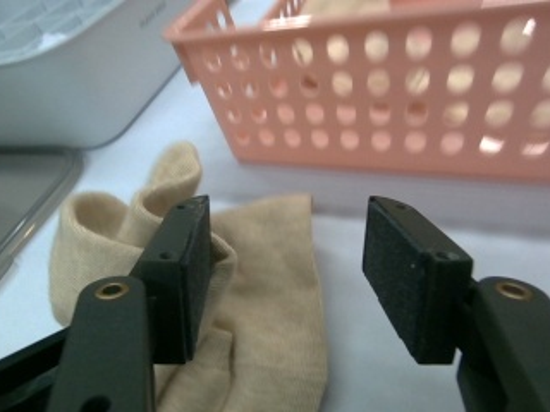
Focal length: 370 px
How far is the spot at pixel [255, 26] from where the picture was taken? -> 15.5 cm or so.
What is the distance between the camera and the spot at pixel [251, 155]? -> I'd estimate 21.7 cm.
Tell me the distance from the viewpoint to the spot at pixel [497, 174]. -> Depth: 16.9 cm.
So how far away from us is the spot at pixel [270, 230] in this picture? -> The depth is 16.9 cm.
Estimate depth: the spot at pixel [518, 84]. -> 13.7 cm from the camera.
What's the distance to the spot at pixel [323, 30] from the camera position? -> 14.3 cm, roughly.
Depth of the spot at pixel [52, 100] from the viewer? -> Roughly 24.6 cm from the viewpoint.
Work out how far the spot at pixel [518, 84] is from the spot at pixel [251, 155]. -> My estimate is 12.9 cm.
